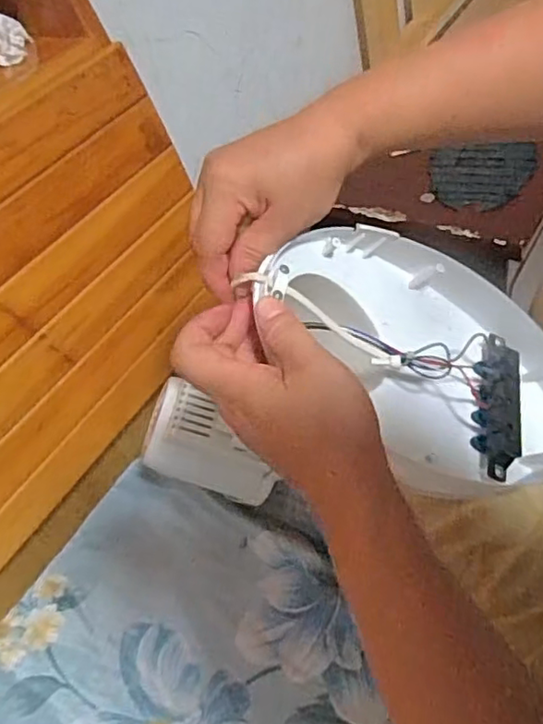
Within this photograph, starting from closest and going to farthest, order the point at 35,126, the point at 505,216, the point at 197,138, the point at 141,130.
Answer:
the point at 35,126
the point at 141,130
the point at 505,216
the point at 197,138

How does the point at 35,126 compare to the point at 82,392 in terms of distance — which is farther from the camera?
the point at 82,392

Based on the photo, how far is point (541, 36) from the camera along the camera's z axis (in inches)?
11.29

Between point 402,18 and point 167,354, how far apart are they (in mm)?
953

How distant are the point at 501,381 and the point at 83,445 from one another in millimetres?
441

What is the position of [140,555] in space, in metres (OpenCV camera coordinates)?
(-0.136, 0.187, 0.665)

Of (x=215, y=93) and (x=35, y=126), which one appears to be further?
(x=215, y=93)

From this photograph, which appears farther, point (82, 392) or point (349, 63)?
point (349, 63)

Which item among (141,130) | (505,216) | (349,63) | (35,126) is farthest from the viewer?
(349,63)

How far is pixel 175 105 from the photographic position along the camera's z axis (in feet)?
2.678

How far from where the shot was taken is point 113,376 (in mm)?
644

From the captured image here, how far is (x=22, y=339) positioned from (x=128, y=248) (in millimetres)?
138

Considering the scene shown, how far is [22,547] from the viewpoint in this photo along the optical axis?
0.644 meters

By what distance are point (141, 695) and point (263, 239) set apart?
1.485ft

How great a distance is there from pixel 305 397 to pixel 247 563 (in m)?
0.391

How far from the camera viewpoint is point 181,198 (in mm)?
627

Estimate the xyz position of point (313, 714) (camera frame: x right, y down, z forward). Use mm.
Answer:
(32, 269, 547)

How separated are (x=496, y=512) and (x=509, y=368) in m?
0.096

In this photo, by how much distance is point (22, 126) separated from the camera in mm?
480

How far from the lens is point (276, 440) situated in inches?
11.49

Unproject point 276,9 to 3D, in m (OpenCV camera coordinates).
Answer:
(0.009, -0.607, 0.922)

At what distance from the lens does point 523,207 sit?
2.279 feet

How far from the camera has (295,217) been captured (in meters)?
0.328
